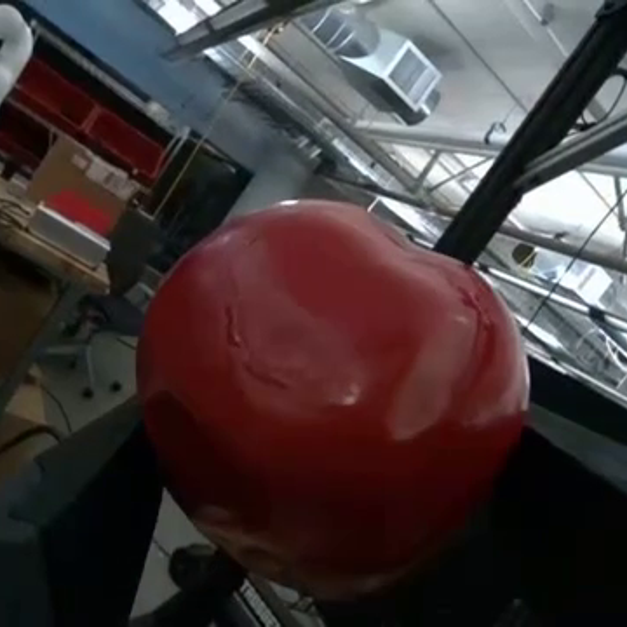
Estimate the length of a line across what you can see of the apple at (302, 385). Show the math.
Physical size: about 5.7 cm
Edge pixels: (153, 301), (487, 490)
Size in the image = sqrt((487 - 153)^2 + (490 - 301)^2) = 384 px
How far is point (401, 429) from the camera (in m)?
0.076
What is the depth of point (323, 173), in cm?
437.3
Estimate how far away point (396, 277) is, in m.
0.083
